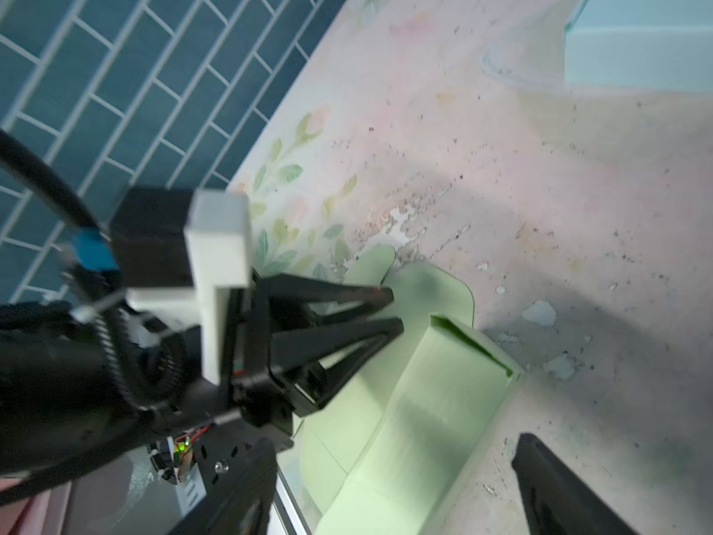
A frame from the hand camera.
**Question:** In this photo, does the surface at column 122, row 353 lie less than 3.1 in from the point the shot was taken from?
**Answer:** No

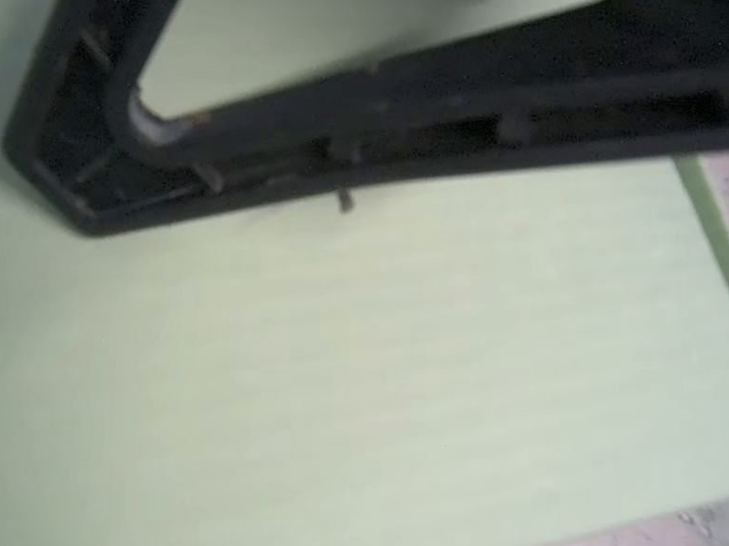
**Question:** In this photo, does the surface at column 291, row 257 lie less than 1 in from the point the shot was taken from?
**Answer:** No

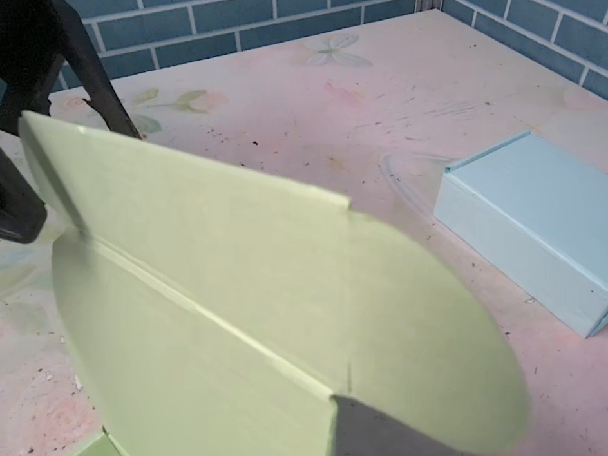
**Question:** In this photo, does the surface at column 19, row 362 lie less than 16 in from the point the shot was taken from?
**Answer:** Yes

